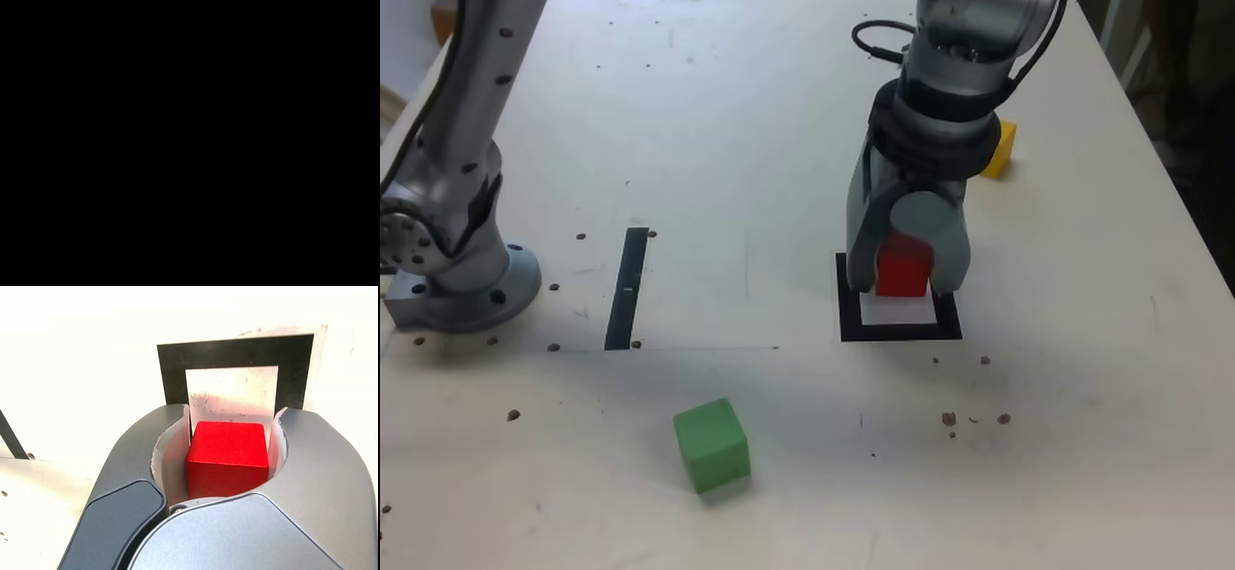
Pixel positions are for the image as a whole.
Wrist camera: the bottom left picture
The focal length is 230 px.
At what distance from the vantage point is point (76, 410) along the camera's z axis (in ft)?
0.662

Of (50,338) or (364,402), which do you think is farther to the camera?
(50,338)

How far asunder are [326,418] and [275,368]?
5.1 cm

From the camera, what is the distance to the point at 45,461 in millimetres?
249

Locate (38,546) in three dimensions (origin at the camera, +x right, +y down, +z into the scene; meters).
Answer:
(-0.234, 0.185, 0.359)

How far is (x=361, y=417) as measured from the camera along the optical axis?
0.497 feet

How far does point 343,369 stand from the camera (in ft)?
0.457

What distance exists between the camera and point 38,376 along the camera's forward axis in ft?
0.629

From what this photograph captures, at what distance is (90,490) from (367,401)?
0.865 feet

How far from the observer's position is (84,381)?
185mm

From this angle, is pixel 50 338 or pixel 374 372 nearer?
pixel 374 372

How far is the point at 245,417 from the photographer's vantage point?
6.69 inches

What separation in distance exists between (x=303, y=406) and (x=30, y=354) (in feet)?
0.693

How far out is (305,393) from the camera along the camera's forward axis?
15.1 centimetres

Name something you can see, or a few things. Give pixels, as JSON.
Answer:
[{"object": "red cube", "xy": [227, 457]}]

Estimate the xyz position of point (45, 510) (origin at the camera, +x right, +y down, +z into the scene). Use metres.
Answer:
(-0.186, 0.108, 0.300)

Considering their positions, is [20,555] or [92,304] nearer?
[92,304]

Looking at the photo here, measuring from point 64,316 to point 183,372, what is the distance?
0.304ft
